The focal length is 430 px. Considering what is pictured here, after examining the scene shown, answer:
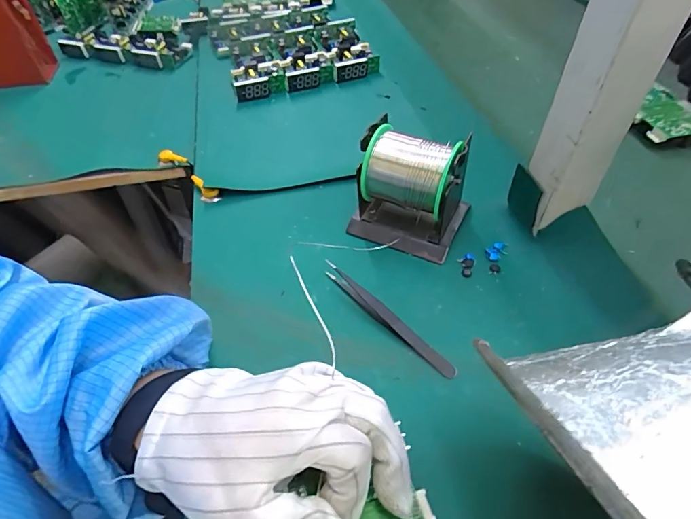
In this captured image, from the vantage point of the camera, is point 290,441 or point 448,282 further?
point 448,282

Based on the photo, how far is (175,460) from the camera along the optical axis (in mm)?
212

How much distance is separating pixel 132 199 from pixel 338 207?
0.400m

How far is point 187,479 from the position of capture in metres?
0.203

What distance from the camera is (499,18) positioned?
69.5 centimetres

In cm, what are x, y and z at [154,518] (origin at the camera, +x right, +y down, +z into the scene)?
(-11.2, 15.2, 25.2)

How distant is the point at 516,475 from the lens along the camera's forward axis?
0.255 metres

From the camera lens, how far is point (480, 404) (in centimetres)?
28.4

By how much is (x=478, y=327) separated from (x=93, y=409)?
0.255 metres

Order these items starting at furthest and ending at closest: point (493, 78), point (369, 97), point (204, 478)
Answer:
point (493, 78) > point (369, 97) > point (204, 478)

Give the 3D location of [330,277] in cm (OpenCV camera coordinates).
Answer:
(-1.2, 1.5, 36.5)

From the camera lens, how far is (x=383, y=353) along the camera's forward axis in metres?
0.320

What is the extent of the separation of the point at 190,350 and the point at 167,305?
0.119 ft

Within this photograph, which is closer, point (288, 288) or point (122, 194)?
point (288, 288)

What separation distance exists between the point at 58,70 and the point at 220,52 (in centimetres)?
26.5

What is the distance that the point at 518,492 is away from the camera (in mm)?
250

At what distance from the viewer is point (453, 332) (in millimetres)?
321

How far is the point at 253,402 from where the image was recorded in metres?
0.215

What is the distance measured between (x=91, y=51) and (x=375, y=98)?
1.622 feet

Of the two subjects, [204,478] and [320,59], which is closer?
[204,478]

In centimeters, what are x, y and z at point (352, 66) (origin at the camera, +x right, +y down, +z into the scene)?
(1.0, -26.5, 59.4)

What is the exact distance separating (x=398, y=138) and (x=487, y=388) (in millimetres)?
211

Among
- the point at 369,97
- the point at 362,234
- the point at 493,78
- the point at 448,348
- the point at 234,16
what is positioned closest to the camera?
the point at 448,348
